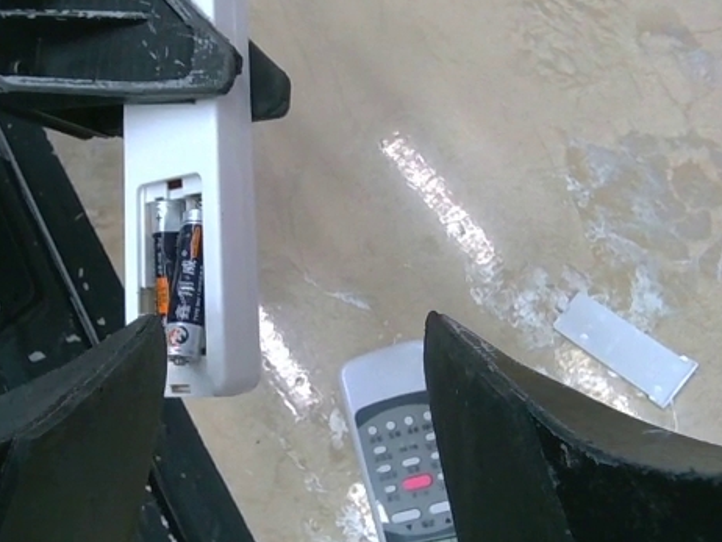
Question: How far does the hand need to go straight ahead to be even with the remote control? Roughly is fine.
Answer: 7 centimeters

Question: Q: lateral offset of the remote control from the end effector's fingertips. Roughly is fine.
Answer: 5 centimeters to the right

